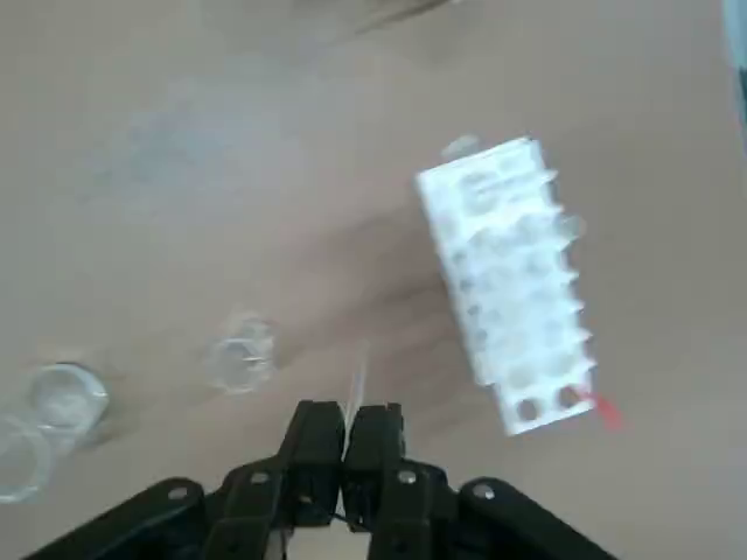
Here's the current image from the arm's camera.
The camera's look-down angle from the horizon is 76 deg.
